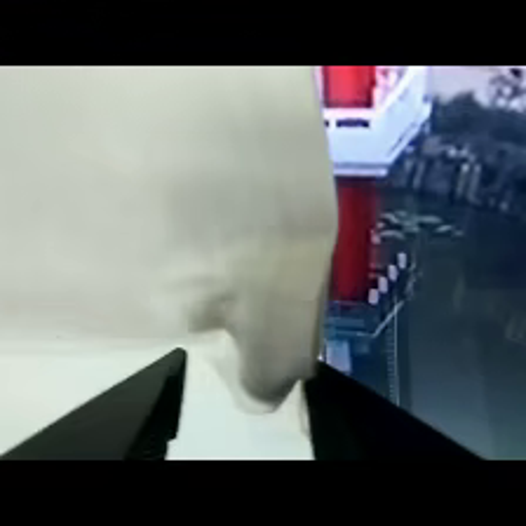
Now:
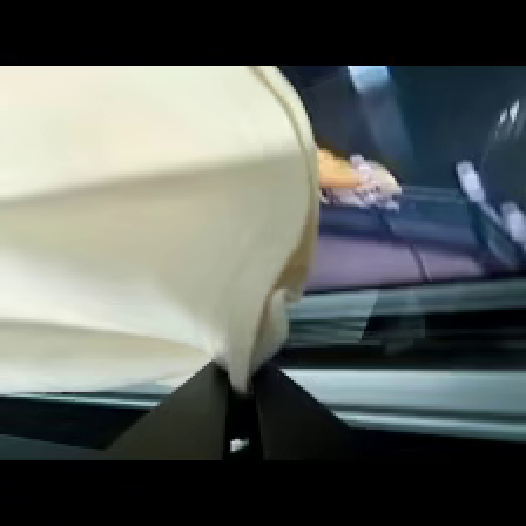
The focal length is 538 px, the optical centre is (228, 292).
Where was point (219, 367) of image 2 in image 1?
on the gripper
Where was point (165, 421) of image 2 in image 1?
on the gripper
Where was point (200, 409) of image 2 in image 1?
on the gripper
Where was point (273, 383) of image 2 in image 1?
on the gripper
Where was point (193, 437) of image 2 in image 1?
on the gripper
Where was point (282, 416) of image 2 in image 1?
on the gripper
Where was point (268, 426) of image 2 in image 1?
on the gripper
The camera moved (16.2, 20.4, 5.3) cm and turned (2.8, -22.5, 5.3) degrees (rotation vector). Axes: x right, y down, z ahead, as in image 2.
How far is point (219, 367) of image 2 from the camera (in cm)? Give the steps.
Same point in image 1: it moves with the camera, so can't triangulate
Depth ≈ 14.9 cm
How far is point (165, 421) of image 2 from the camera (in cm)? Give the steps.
Same point in image 1: it moves with the camera, so can't triangulate
Depth ≈ 11.4 cm
